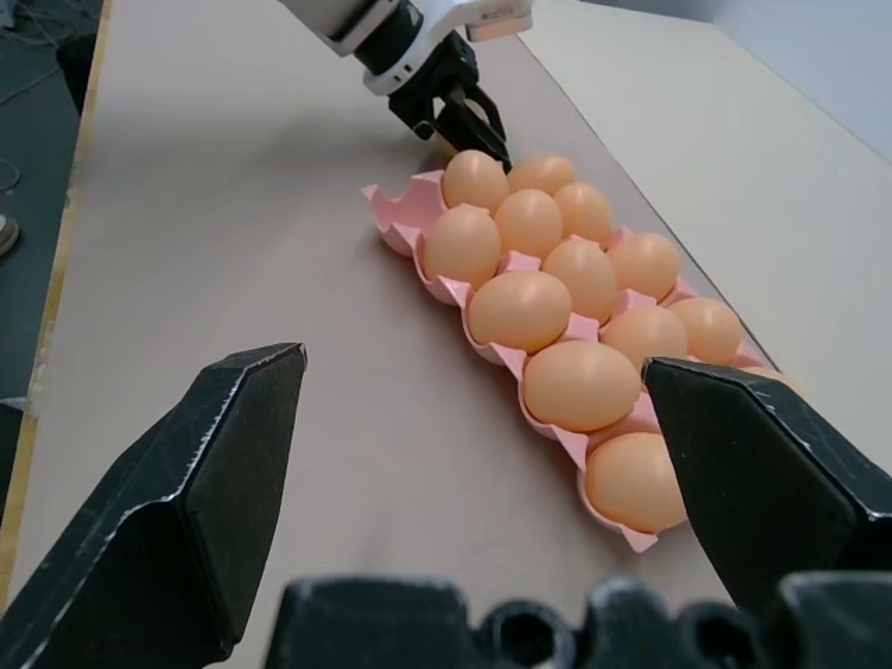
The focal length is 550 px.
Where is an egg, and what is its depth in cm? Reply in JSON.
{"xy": [580, 383], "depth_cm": 22.8}
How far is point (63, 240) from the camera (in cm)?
27.2
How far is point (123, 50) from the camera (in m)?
0.413
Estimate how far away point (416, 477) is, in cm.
23.2
